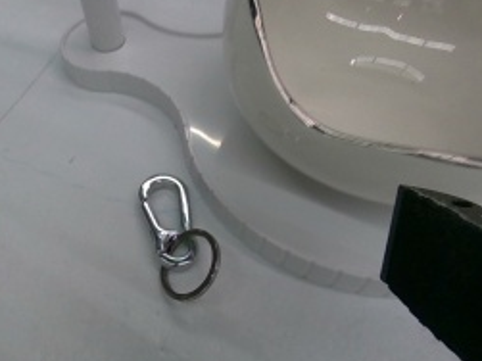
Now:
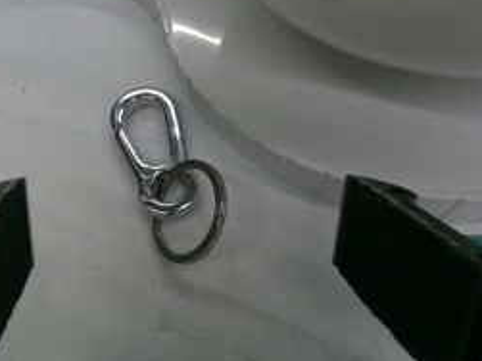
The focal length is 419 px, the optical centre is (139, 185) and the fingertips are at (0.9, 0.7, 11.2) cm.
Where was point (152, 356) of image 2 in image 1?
out of view
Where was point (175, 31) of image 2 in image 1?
[193, 139]
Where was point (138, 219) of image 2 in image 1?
[151, 267]
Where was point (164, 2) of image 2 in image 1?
[187, 118]
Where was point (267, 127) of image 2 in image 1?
[251, 214]
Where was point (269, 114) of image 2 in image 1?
[253, 205]
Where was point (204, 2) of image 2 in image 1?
[215, 123]
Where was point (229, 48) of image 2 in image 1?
[229, 157]
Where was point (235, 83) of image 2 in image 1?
[232, 182]
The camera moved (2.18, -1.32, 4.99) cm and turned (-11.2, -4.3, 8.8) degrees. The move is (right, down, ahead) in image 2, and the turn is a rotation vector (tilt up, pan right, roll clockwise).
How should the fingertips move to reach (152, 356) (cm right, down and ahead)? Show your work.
Same point in image 1: out of view, so can't triangulate
Estimated depth ≈ 11.8 cm
Right of the camera = (x - centre x) * depth / focal length = (152 - 139) * 11.8 / 419 = 0.4 cm
Down from the camera = (y - centre y) * depth / focal length = (356 - 185) * 11.8 / 419 = 4.8 cm
Offset = (right, down, depth) - fingertips = (0.4, 4.8, 11.8) - (0.9, 0.7, 11.2) = (-0.5, 4.1, 0.6) cm
Between the fingers? no
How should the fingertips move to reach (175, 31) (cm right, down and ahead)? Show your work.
Same point in image 1: (193, 139)
Lens distortion: small
Without the rotation = (193, 139) rotated by (11.2, 4.3, -8.8) degrees = (214, 41)
Parallax in x = 214 - 175 = 39 px
Pixels from centre = 214 - 139 = 75 px
Depth = (focal length * move right - pixels from centre * move ahead) / parallax = (419 * 2.18 - 75 * 4.99) / 39 = (913.42 - 374.25) / 39 = 539.17 / 39 = 13.8 cm
Right of the camera = (x - centre x) * depth / focal length = (175 - 139) * 13.8 / 419 = 1.2 cm
Down from the camera = (y - centre y) * depth / focal length = (31 - 185) * 13.8 / 419 = -5.1 cm
Offset = (right, down, depth) - fingertips = (1.2, -5.1, 13.8) - (0.9, 0.7, 11.2) = (0.3, -5.8, 2.6) cm
Between the fingers? no
